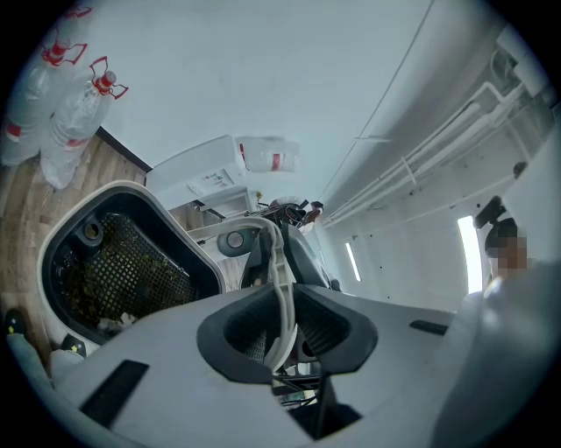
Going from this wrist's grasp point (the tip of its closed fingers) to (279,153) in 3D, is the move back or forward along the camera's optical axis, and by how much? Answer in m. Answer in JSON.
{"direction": "forward", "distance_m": 0.810}

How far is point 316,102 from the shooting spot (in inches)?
28.87

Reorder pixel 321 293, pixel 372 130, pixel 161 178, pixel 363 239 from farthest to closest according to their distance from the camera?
pixel 363 239 → pixel 372 130 → pixel 161 178 → pixel 321 293

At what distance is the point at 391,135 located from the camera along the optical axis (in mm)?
1147

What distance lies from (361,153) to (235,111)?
159.8 centimetres

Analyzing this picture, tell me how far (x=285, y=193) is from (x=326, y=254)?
2693 mm

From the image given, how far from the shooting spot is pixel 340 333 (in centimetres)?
5.8

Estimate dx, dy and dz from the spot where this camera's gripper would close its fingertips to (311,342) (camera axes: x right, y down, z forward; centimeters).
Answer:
(1.5, 3.8, -3.0)

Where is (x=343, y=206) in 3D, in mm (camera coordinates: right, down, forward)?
(1392, -378, 2825)

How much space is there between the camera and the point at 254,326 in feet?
0.26

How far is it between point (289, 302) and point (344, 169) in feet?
7.10

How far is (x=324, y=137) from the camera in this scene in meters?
1.11

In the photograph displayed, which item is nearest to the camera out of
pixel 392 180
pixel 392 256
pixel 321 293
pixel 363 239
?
pixel 321 293

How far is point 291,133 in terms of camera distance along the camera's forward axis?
38.79 inches

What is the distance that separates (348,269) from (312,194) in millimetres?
2651

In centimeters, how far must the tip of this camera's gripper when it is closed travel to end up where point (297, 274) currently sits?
1.1

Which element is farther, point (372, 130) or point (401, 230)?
point (401, 230)

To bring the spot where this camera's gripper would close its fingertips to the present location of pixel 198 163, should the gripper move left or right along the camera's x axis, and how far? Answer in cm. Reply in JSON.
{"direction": "left", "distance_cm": 56.8}

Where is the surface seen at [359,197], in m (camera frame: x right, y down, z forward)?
(1.414, -0.477, 2.171)

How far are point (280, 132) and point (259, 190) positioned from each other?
37.41 inches

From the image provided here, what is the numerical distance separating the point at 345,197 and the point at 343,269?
2.40m

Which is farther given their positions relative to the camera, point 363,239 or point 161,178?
point 363,239

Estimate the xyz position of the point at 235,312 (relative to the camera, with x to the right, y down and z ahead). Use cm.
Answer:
(-2.7, 5.2, 6.6)

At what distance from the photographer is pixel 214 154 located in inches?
30.66

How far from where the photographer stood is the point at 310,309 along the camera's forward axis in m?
0.08

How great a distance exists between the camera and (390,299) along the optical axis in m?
2.81

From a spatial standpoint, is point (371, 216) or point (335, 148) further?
point (371, 216)
